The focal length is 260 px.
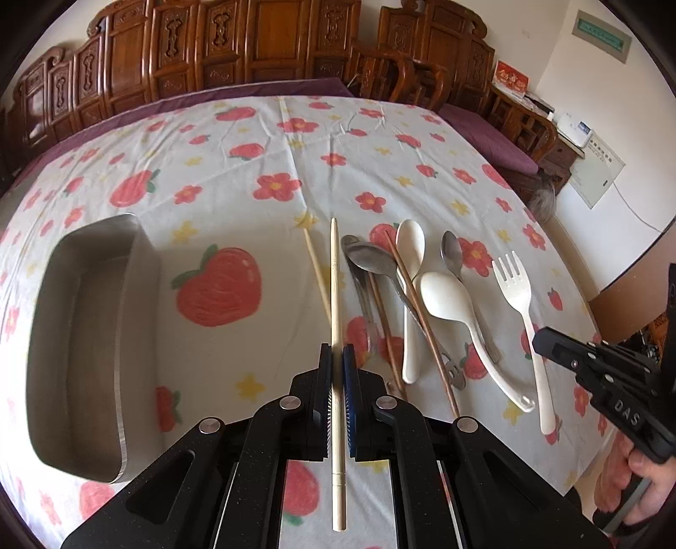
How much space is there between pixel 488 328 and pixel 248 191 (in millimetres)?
294

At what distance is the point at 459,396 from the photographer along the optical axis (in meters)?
0.185

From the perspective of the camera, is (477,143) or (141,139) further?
(477,143)

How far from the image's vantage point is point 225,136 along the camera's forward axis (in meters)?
0.332

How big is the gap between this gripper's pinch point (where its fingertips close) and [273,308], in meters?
0.089

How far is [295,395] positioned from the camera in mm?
86

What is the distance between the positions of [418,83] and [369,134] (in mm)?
545

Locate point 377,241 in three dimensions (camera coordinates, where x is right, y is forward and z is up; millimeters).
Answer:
(39, 256, 46)

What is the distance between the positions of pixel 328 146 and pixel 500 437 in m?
0.413

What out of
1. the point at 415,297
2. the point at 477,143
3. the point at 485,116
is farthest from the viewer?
the point at 485,116

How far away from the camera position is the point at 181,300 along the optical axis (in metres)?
0.192

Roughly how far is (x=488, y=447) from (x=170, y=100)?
1.252 m

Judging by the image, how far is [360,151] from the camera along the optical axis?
1.141ft

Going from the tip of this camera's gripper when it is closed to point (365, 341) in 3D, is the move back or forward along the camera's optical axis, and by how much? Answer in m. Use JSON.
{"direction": "forward", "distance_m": 0.069}

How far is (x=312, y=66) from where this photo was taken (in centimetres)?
82.2

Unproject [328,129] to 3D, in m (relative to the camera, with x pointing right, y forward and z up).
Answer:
(-0.015, 0.376, 0.262)

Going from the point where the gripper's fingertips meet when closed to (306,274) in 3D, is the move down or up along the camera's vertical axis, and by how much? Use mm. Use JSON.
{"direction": "up", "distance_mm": 46}

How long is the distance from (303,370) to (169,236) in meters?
0.190

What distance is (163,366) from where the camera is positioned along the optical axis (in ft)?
0.527

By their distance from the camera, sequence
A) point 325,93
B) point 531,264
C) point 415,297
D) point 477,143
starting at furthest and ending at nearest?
point 325,93
point 477,143
point 531,264
point 415,297

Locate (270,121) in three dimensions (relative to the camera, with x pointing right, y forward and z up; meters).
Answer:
(-0.116, 0.372, 0.287)

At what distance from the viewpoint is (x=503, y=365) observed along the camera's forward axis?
20.4 cm

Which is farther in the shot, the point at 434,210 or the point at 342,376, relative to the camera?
the point at 434,210

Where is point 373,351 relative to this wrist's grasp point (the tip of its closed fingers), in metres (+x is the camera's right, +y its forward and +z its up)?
(0.028, 0.065, -0.015)

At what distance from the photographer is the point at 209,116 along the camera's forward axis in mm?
372

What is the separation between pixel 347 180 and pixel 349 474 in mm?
303

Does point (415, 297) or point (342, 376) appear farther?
point (415, 297)
